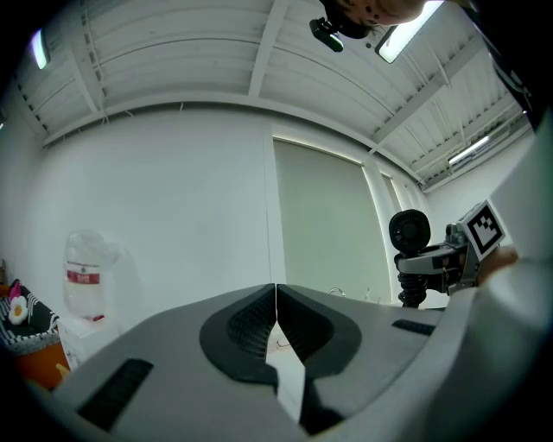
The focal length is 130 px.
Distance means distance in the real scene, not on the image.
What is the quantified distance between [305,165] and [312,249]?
0.924m

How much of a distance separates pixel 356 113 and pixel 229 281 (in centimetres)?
237.2

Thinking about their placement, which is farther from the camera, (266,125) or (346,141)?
(346,141)

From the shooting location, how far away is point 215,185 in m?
0.804

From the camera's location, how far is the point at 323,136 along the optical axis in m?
1.442

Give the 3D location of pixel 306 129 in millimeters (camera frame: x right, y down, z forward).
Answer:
(355, -1102, 1370)

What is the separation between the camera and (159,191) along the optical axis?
2.186 ft

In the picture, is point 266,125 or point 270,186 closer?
point 270,186

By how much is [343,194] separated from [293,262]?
1.042 metres

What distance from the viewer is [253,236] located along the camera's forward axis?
30.55 inches

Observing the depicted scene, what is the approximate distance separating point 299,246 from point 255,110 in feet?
5.061

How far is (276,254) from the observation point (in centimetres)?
78.6

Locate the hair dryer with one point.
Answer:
[409, 232]

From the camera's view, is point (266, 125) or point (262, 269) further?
point (266, 125)

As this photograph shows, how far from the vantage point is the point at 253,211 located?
82.7 cm

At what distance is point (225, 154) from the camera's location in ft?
2.985

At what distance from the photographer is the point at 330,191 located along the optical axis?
1.390m

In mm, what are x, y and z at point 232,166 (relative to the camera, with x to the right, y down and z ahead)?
(-324, -403, 891)
